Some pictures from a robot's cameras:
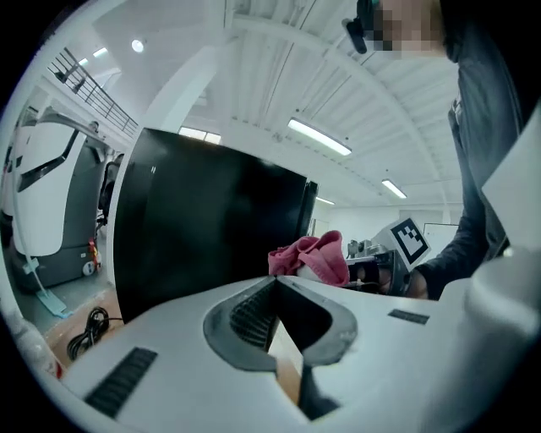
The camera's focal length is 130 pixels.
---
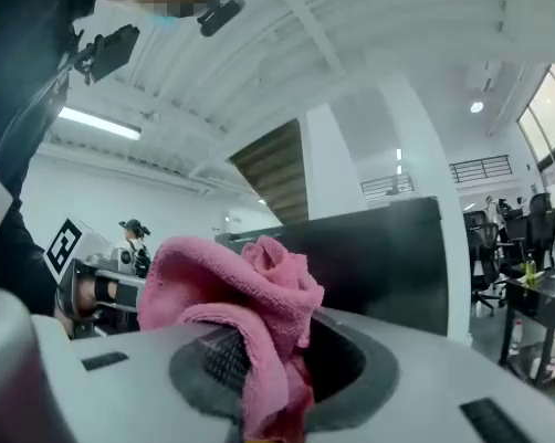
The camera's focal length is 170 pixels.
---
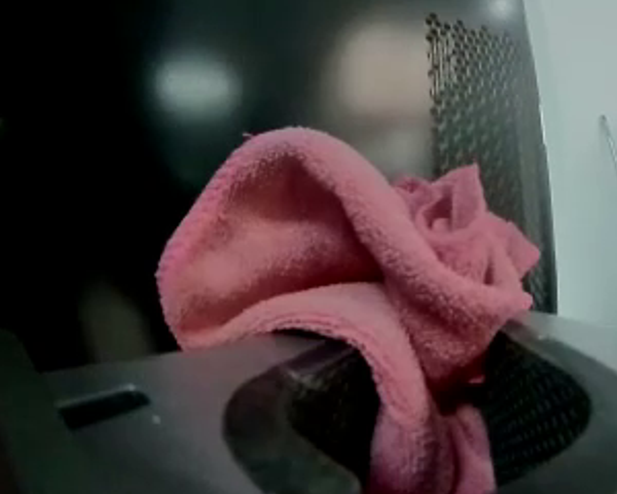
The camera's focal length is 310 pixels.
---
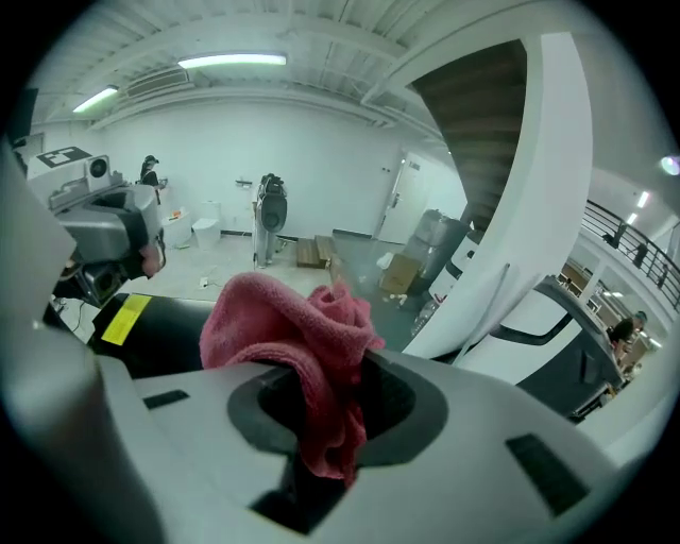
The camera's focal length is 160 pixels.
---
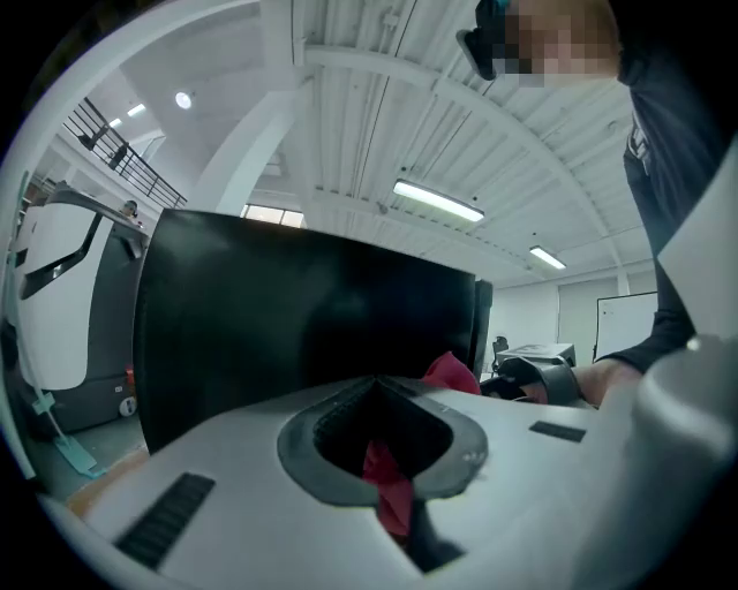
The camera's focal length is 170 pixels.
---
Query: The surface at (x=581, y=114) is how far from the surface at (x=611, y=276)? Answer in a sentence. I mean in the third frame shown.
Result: distance from the surface at (x=611, y=276) to the surface at (x=581, y=114) is roughly 2.1 feet
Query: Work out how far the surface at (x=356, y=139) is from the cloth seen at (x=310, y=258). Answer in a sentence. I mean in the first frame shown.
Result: Measured point to point, the surface at (x=356, y=139) and the cloth seen at (x=310, y=258) are 9.2 feet apart.
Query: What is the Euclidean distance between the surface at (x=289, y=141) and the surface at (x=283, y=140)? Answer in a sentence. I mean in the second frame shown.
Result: The distance from the surface at (x=289, y=141) to the surface at (x=283, y=140) is 0.3 feet.
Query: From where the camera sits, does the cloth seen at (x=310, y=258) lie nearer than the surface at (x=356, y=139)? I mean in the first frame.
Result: Yep
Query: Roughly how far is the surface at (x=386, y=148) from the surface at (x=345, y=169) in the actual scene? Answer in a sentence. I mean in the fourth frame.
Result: The surface at (x=386, y=148) and the surface at (x=345, y=169) are 3.1 feet apart.
